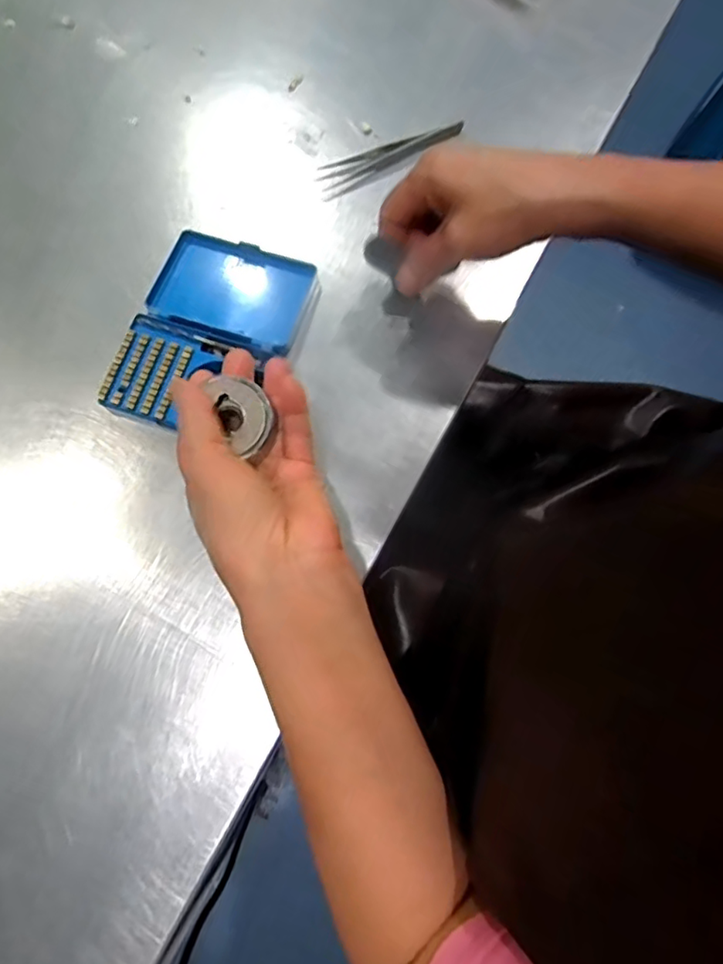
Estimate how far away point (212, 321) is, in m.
0.392
